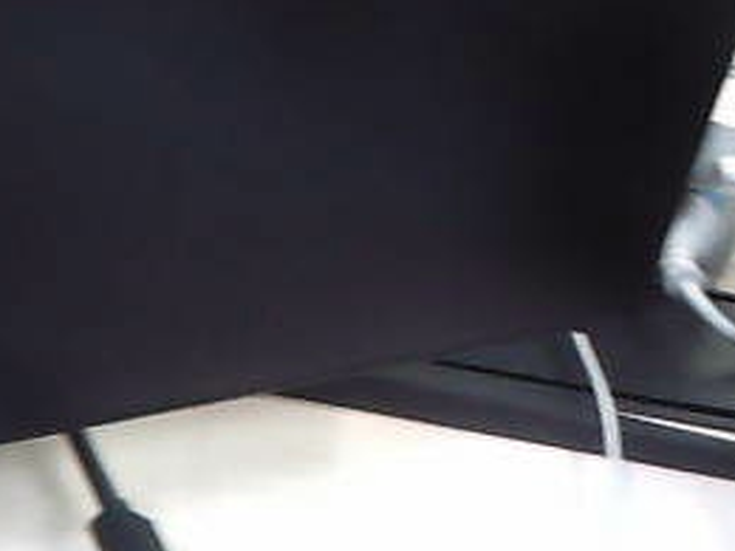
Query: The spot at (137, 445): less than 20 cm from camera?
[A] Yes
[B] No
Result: B
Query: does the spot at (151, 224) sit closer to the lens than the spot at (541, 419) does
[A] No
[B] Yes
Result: B
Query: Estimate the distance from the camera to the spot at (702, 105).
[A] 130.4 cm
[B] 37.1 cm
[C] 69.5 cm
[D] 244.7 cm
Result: B
